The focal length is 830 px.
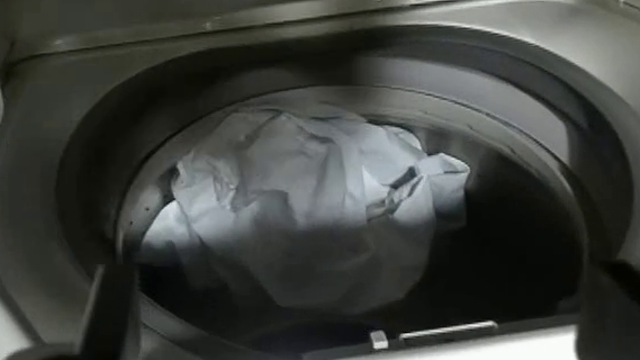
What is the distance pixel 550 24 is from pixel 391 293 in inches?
13.41

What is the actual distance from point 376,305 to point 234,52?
33.8 centimetres

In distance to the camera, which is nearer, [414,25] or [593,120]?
[593,120]

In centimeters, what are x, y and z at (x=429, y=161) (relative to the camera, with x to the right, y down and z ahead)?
(12.1, -2.1, 96.7)

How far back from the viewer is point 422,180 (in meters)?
0.970

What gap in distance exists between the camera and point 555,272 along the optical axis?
787 millimetres

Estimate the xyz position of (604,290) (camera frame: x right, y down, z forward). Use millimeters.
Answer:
(50, 20, 157)

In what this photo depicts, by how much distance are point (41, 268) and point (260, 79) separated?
425 mm

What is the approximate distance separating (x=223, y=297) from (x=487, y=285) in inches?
11.49

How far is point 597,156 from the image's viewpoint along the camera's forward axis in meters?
0.743

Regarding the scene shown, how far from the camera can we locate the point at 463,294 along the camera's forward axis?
94.4 cm

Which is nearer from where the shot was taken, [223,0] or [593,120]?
[593,120]

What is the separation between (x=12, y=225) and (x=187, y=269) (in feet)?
1.464

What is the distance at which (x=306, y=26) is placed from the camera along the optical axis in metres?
0.845

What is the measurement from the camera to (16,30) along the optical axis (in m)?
0.829

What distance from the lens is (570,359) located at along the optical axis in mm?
464

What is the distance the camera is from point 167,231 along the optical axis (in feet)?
3.021

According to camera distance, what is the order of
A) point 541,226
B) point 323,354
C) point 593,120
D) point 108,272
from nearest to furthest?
point 108,272 < point 323,354 < point 593,120 < point 541,226

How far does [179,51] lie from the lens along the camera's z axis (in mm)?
812

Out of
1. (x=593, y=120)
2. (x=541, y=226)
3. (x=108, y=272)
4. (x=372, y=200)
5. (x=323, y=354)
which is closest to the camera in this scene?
(x=108, y=272)

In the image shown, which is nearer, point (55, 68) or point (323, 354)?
point (323, 354)

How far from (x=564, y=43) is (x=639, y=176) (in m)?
0.184

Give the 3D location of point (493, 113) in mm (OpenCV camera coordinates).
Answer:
(170, -67, 859)
